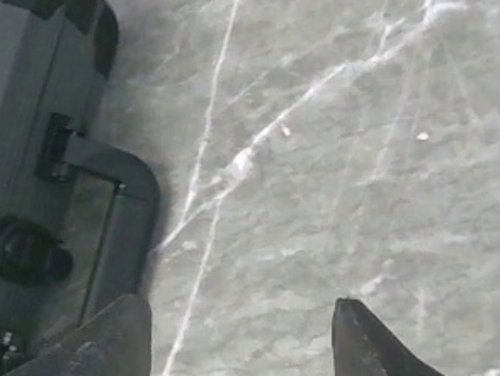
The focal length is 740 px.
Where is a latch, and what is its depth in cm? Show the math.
Position in the image: (28, 250)
Endpoints: (16, 283), (44, 228)
Size in pixels = sqrt((44 - 16)^2 + (283 - 228)^2) = 62 px
Physical size: about 3.2 cm
Distance = focal length * physical size / size in pixels = 740 * 3.2 / 62 = 38.2 cm
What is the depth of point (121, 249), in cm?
41.0
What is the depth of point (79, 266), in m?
0.44
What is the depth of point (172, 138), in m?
0.44
